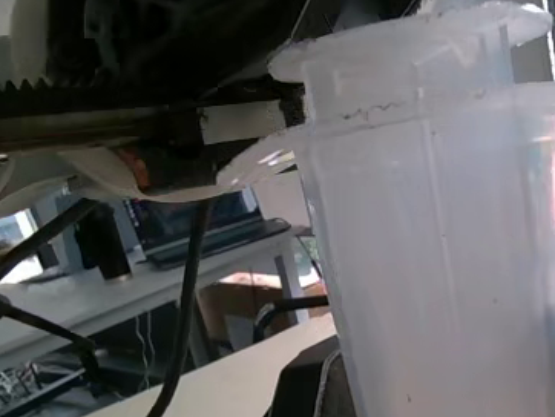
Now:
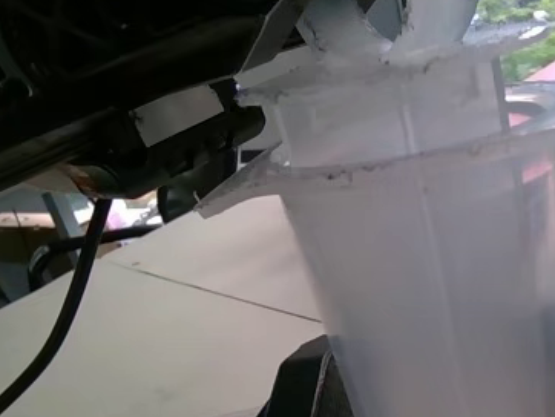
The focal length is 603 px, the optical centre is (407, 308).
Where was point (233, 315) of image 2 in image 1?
hidden
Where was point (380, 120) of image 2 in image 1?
moved
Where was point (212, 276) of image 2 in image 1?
hidden
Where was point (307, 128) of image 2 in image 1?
moved
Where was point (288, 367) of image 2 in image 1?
on the gripper
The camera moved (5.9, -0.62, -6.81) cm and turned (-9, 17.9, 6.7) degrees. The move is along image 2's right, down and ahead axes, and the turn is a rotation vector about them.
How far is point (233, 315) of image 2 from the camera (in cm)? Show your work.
Same point in image 1: hidden, so can't triangulate
Depth by eye: about 50.4 cm
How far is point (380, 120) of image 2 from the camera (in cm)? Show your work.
Same point in image 1: it moved, so can't triangulate
Depth by eye: about 7.1 cm
